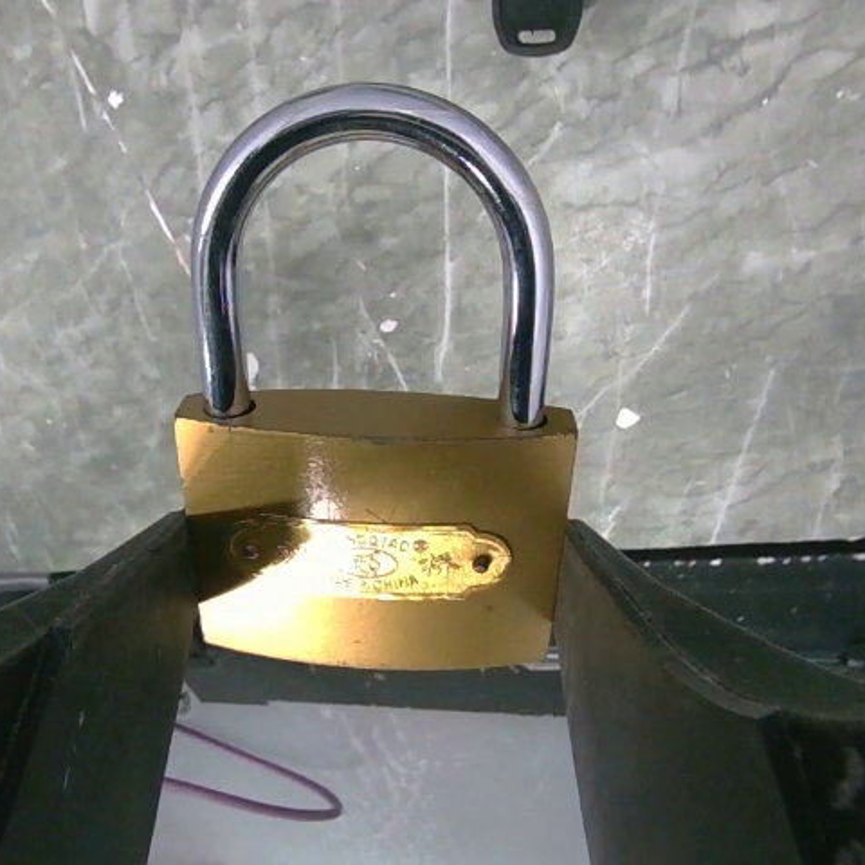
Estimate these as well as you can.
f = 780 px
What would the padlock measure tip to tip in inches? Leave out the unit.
3.8
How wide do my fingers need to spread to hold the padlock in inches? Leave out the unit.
2.2
